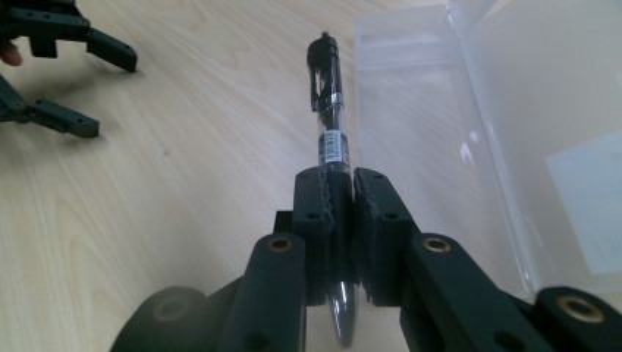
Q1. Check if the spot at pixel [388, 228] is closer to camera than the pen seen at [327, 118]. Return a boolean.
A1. True

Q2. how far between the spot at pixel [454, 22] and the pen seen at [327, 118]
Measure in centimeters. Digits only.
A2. 19.9

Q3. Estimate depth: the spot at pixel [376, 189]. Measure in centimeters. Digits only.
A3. 9.0

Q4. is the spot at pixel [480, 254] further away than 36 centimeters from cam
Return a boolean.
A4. False

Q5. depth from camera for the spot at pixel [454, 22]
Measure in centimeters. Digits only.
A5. 26.0

